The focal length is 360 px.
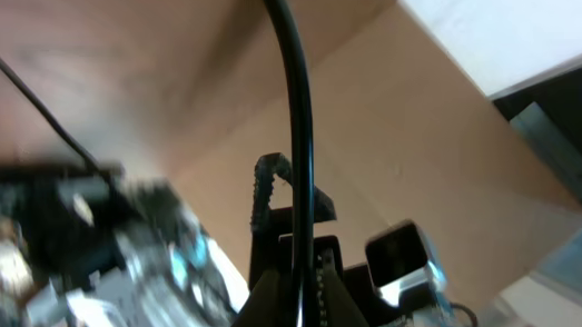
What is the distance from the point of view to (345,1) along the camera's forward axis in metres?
0.72

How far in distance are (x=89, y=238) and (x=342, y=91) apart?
28.20 inches

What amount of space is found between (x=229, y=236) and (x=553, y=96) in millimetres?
876

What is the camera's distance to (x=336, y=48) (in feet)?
3.22

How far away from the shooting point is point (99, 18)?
33.2cm

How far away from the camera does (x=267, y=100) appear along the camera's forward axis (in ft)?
3.14

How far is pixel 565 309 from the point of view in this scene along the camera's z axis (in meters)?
1.56

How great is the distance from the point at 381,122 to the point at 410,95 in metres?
0.11

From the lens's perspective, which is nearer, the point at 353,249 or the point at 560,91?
the point at 560,91

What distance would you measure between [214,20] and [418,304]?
401 mm

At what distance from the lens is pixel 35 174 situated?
48.9 centimetres

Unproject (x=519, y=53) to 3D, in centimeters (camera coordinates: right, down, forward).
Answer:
(45.6, -21.9, 70.2)

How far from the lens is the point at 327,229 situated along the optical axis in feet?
3.20

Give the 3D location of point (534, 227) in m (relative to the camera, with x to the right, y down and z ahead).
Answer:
(0.620, 0.163, 0.896)

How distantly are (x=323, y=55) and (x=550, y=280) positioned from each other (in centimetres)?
157.3

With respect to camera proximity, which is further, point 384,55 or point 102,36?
point 384,55

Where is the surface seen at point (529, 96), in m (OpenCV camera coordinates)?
(0.603, -0.171, 0.891)

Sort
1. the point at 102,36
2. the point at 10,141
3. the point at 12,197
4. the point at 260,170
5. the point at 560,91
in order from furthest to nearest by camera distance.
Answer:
the point at 560,91 > the point at 12,197 > the point at 10,141 > the point at 102,36 > the point at 260,170

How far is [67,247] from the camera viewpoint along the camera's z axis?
45.2cm

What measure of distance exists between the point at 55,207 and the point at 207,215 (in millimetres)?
561

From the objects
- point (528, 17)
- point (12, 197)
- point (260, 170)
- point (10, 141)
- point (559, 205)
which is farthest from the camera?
point (559, 205)

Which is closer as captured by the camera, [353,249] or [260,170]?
[260,170]

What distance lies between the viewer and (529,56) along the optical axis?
682 millimetres
